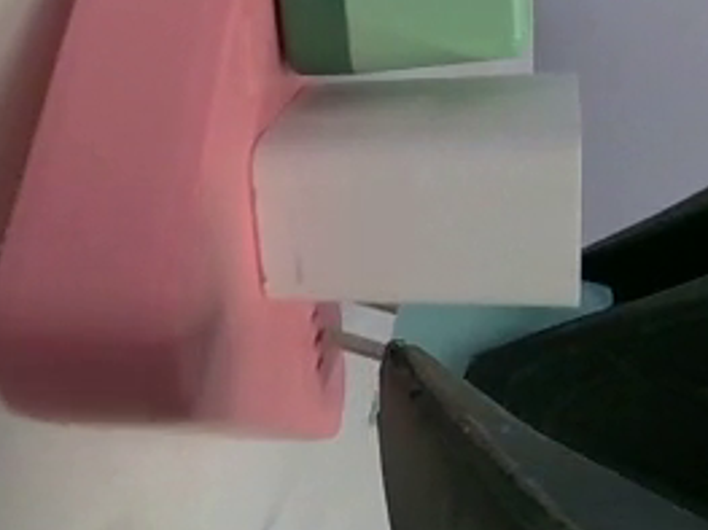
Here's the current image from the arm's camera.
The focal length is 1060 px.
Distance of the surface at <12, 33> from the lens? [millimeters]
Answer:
180 millimeters.
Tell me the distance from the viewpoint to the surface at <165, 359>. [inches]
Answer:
The surface at <165, 359> sits about 5.9 inches away.
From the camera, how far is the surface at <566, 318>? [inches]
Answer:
About 8.7 inches.
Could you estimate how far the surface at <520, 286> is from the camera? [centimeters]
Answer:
19.1 centimeters or so.
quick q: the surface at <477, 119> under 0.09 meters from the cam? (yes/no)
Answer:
no
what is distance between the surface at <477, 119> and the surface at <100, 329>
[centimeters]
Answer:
Best guess: 7.9 centimeters.
